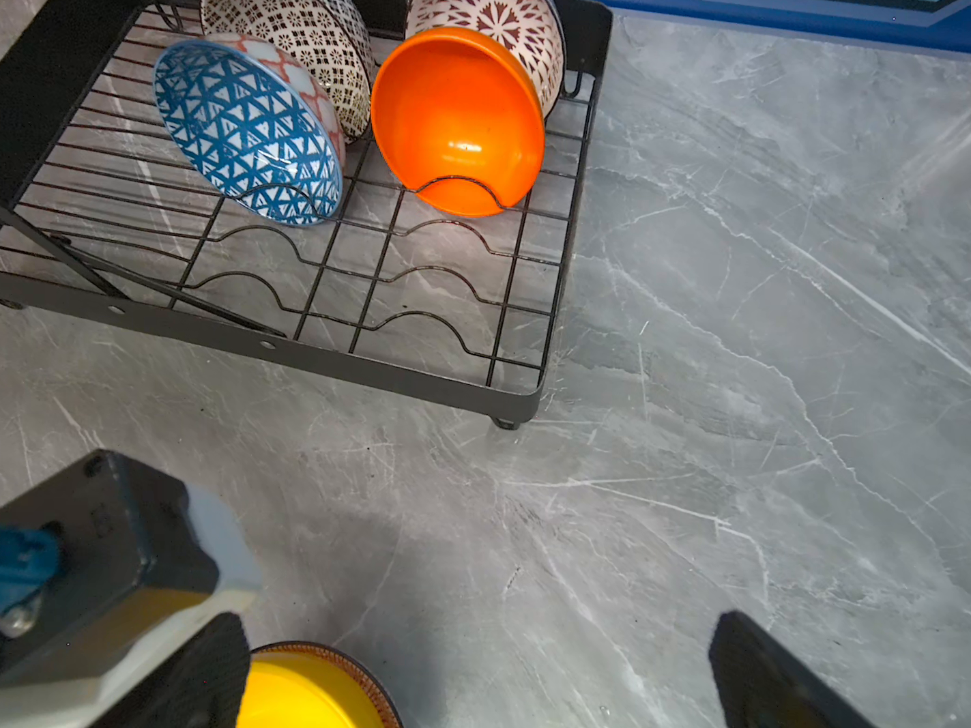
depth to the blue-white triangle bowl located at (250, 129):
31.7 centimeters
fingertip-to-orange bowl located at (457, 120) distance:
31.6 centimeters
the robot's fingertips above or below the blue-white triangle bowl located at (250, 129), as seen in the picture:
below
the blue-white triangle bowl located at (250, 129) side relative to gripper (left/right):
left
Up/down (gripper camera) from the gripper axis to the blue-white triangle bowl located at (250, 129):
up
